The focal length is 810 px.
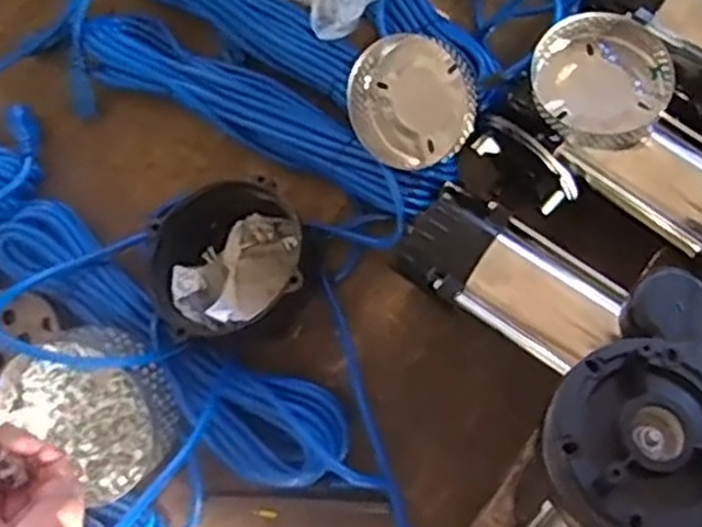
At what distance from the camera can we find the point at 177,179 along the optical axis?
29.48 inches

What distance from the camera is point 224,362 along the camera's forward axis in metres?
0.71

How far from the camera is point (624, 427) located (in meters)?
0.43

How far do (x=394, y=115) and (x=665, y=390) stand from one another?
337mm

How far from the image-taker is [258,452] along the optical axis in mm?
693

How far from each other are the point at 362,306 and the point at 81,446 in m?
0.25

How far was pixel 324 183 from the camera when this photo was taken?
74.7 cm

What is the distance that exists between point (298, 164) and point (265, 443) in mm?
235

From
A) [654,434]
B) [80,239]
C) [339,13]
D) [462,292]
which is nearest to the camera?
[654,434]

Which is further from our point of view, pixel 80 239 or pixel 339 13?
pixel 80 239

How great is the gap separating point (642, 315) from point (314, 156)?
341 mm

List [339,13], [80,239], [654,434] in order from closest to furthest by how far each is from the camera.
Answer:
[654,434] < [339,13] < [80,239]

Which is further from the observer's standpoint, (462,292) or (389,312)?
(389,312)

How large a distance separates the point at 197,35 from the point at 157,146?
0.13m

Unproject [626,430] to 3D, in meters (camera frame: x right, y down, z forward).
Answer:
(0.151, 0.090, 0.431)

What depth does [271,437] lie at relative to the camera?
69.0cm

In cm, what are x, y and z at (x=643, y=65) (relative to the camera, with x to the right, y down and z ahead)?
(23.9, -16.1, 62.1)

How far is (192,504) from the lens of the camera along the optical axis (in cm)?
74.0

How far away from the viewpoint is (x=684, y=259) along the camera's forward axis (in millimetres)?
609

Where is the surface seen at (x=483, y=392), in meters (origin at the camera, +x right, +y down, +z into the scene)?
(0.119, 0.110, 0.708)

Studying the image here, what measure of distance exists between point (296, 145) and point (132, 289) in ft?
0.61

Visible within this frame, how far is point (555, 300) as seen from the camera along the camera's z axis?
623mm
